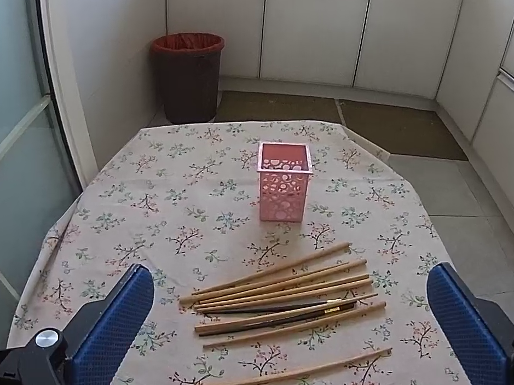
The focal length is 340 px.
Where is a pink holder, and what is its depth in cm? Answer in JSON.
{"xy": [284, 189], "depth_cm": 48.8}
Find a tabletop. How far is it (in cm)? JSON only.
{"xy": [161, 199], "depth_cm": 53.7}
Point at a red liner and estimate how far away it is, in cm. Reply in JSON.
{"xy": [196, 41], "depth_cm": 120.3}
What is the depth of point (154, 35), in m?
1.121
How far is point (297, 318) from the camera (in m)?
0.394
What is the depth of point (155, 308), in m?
0.380
